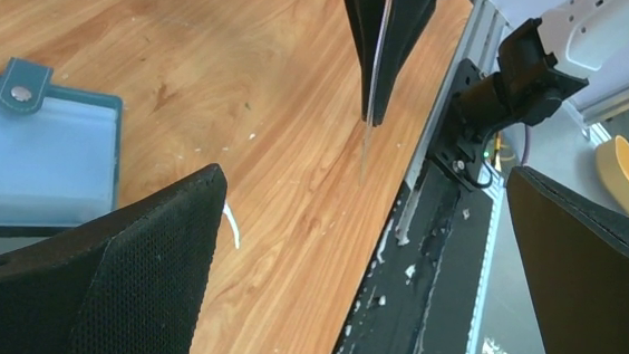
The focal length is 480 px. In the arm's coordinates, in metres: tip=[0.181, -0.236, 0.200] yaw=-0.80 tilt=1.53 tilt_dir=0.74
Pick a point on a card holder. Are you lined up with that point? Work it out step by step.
Card holder: at (3, 141)
Going straight down, the gripper lands at: (153, 297)
Offset right in the picture ≈ -0.101 m
Offset up in the picture ≈ 0.057 m
Picture right, in the arm's axes = (cos(yaw), sin(yaw)) = (cos(-0.80), sin(-0.80)) = (0.697, -0.717)
Picture up, in the arm's axes = (-sin(yaw), cos(yaw)) = (0.717, 0.697)
Move = offset right × picture right + offset up × picture up = -0.101 × (0.697, -0.717) + 0.057 × (0.717, 0.697) = (-0.030, 0.112) m
Target = tip + move = (0.181, -0.236) + (-0.030, 0.112) = (0.151, -0.124) m
Distance to move = √((-0.030)² + 0.112²) = 0.116 m
Lined up (within 0.02 m)? 0.116 ≥ 0.02, so no
